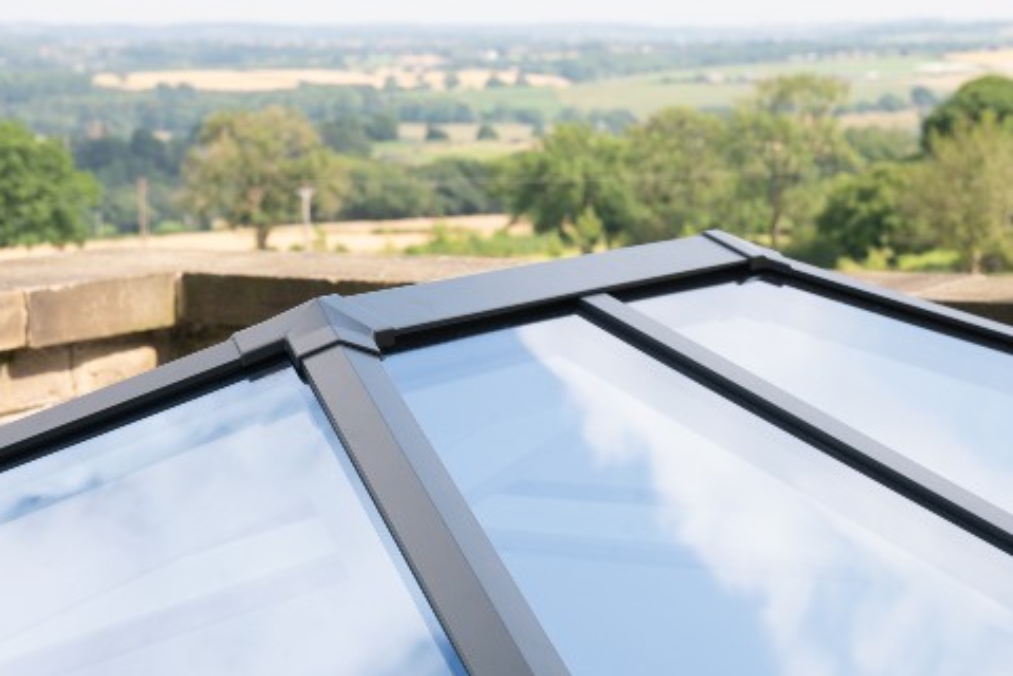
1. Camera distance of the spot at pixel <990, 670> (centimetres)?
368 cm
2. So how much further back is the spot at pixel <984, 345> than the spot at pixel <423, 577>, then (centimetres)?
83 cm
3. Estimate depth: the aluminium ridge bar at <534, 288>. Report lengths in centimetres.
417 cm
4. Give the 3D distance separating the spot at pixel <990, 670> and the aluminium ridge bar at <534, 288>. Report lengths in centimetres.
98 cm
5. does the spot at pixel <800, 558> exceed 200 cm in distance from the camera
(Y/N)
Y
